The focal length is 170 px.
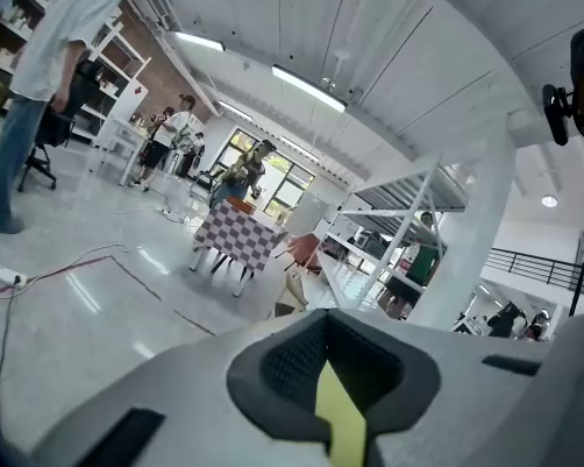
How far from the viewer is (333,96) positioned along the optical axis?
1952mm

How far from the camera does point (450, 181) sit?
3.456 ft

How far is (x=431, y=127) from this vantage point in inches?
65.59

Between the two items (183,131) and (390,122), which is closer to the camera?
(390,122)

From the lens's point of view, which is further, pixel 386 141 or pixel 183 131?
pixel 183 131

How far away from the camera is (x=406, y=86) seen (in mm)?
1384

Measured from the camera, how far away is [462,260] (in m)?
0.883

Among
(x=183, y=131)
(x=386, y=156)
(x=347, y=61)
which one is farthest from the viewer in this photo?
(x=386, y=156)

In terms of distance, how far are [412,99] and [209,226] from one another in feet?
8.980

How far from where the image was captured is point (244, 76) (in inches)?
123.17

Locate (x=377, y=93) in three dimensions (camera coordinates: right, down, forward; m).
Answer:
(1.090, -1.908, 1.777)

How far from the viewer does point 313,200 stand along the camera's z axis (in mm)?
5542

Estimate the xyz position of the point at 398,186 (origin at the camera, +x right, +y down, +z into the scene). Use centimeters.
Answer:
(120.9, -53.4, 172.9)

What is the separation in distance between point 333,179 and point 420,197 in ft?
14.228

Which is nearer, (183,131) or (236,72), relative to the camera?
(183,131)

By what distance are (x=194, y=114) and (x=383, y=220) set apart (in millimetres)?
6630

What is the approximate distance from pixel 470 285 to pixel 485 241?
0.360 m

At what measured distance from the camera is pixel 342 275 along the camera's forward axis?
7.422ft

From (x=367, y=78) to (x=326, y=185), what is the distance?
3585 mm

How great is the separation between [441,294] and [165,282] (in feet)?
7.052

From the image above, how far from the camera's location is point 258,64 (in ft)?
7.210

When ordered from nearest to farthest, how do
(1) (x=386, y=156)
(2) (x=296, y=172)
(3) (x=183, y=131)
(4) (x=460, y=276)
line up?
(4) (x=460, y=276), (3) (x=183, y=131), (1) (x=386, y=156), (2) (x=296, y=172)

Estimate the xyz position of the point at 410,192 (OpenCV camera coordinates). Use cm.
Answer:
(131.9, -45.7, 166.0)
